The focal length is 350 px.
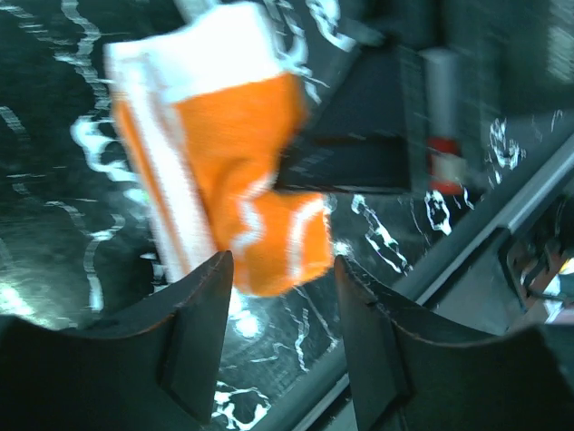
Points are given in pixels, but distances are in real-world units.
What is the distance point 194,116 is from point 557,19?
13.0 cm

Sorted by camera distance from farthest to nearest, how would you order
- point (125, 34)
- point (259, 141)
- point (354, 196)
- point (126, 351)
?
point (354, 196) → point (125, 34) → point (259, 141) → point (126, 351)

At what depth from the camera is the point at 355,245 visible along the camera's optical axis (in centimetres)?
25.6

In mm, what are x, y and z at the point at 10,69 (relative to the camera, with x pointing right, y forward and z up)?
(-129, 164, 68)

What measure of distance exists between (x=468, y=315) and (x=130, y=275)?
0.28 meters

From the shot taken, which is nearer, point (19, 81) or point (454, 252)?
point (19, 81)

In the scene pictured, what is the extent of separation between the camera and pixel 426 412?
0.06m

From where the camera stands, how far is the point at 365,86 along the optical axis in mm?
142

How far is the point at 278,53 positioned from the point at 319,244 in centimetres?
13.0

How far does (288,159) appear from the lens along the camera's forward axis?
170mm

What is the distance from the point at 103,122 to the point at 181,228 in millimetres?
70

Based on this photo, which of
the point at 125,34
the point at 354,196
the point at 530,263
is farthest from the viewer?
the point at 530,263

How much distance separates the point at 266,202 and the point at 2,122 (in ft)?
0.42

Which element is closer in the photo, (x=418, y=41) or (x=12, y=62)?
(x=418, y=41)

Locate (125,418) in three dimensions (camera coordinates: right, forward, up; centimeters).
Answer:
(-2.9, 6.3, -3.7)

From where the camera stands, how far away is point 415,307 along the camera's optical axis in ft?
0.30

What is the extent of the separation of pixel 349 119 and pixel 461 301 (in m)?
0.23

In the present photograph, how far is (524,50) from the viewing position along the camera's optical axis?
0.11 metres

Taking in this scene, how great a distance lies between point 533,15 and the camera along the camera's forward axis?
0.10 metres

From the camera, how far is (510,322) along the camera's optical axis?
0.33m

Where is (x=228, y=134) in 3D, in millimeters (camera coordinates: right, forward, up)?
(-26, 158, 36)

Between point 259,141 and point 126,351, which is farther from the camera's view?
point 259,141

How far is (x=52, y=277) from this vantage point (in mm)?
172
